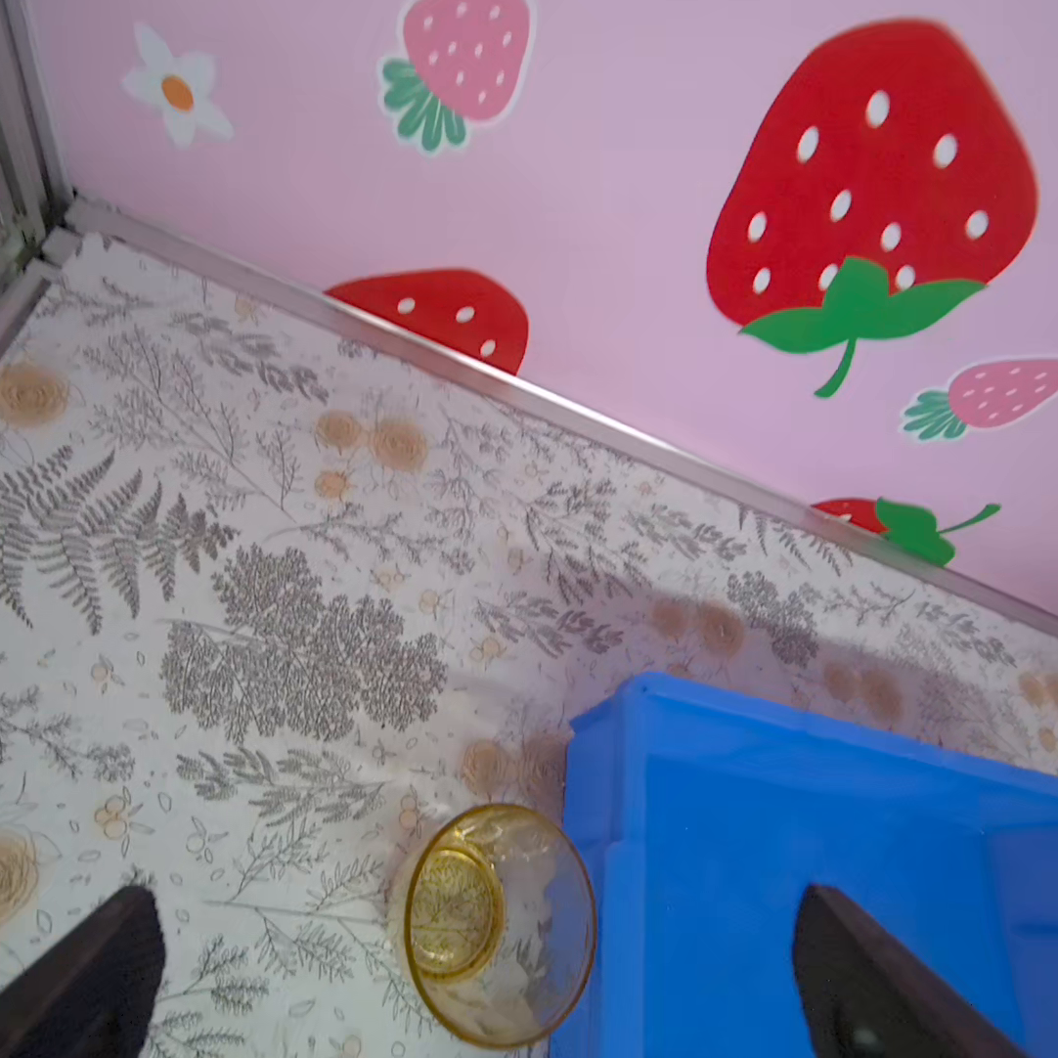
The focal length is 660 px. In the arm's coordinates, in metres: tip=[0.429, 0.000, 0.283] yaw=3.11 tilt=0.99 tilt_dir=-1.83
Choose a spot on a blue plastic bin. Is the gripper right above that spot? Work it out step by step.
Blue plastic bin: pixel (734, 801)
Spot straight below the gripper: (297, 924)
Error right in the image ≈ 0.263 m
Error up in the image ≈ 0.061 m
Image right, in the arm's axes = (cos(yaw), sin(yaw)) = (cos(3.11), sin(3.11)) = (-1.000, 0.032)
Image up, in the arm's axes = (-sin(yaw), cos(yaw)) = (-0.032, -1.000)
Move = error right * image right + error up * image up = 0.263 * (-1.000, 0.032) + 0.061 * (-0.032, -1.000) = (-0.265, -0.053) m
Target = tip + move = (0.429, 0.000) + (-0.265, -0.053) = (0.164, -0.053) m
Length of the move = sqrt((-0.265)^2 + (-0.053)^2) = 0.270 m
Lined up (within 0.02 m)? 0.270 >= 0.02, so no
